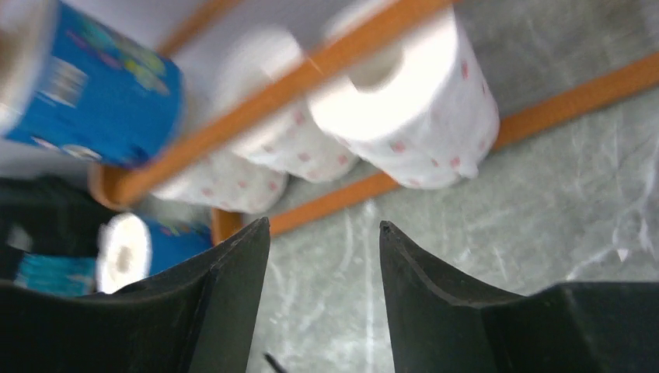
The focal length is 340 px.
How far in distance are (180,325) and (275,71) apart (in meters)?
0.238

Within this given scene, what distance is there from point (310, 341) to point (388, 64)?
292 mm

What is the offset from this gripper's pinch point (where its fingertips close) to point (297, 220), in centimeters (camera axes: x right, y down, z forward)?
(-3.6, 2.0, 22.2)

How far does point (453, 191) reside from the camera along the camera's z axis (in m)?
0.311

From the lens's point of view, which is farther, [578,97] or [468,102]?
[578,97]

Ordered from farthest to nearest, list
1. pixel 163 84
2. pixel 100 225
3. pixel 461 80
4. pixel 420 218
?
pixel 100 225 > pixel 420 218 > pixel 163 84 > pixel 461 80

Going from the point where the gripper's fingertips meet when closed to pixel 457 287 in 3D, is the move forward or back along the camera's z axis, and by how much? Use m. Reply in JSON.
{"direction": "back", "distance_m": 0.074}

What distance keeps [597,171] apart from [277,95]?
0.247 metres

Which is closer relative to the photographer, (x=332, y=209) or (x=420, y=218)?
(x=420, y=218)

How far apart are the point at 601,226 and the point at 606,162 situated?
0.049 m

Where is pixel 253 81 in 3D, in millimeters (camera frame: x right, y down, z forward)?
(-69, -87, 284)

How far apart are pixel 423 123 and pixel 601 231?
0.554 ft

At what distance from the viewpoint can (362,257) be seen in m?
0.347

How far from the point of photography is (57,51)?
0.219 meters

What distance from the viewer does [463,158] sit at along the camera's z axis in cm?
25.0

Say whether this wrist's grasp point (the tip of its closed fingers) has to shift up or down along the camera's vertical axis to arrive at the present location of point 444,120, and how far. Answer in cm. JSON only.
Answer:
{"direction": "up", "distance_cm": 5.8}

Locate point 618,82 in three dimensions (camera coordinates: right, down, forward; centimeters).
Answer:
(20.3, -7.3, 23.9)

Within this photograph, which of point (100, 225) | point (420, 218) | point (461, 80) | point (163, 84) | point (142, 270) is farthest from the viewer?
point (100, 225)

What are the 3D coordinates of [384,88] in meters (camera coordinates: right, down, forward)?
(0.031, -0.060, 0.212)

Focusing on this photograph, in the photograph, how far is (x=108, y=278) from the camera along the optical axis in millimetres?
414

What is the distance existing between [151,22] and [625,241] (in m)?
0.504

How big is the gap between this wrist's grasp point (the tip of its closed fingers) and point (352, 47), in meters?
0.116

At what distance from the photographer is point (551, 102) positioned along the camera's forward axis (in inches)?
10.21

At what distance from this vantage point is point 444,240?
12.07 inches

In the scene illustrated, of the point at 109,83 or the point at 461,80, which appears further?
the point at 109,83

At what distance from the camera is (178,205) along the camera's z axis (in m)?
0.538

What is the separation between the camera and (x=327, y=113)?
231mm
